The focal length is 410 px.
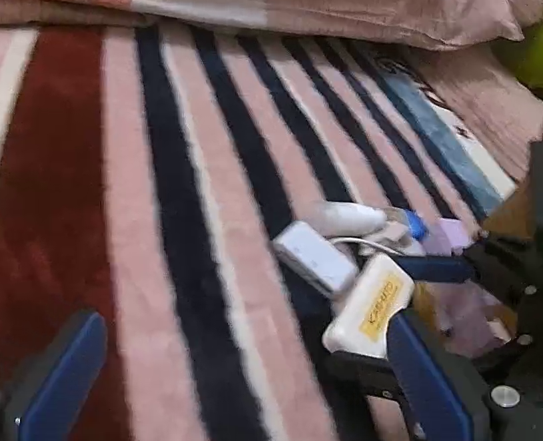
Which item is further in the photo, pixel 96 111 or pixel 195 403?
pixel 96 111

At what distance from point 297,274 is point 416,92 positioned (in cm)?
45.7

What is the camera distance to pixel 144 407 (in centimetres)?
16.5

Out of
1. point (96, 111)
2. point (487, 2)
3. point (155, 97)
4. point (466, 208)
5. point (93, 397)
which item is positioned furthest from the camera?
point (487, 2)

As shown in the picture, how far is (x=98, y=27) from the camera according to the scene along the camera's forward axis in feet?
1.22

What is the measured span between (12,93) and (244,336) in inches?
9.71

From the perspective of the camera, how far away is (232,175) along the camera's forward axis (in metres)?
0.30

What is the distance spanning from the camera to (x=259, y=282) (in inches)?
9.58

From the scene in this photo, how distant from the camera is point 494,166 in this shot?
52.4 cm

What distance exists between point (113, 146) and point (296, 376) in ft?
0.63

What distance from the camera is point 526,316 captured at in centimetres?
14.7

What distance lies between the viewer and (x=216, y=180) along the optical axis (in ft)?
0.94

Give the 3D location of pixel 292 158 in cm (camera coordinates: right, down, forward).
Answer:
(1.8, -5.3, 34.4)

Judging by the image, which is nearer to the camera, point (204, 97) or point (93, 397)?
point (93, 397)

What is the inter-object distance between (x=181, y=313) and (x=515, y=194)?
269mm

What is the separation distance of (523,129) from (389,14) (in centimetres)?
26.3

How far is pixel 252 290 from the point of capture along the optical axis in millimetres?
237

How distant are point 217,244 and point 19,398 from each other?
0.18 metres

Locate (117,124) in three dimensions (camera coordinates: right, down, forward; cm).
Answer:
(-11.4, -7.1, 28.4)

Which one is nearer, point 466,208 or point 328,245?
point 328,245

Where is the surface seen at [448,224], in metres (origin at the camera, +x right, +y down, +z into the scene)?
(0.143, 0.004, 0.308)

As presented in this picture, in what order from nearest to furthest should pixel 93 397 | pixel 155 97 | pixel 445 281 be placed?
pixel 93 397 < pixel 445 281 < pixel 155 97

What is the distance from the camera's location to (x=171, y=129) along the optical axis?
0.31 m
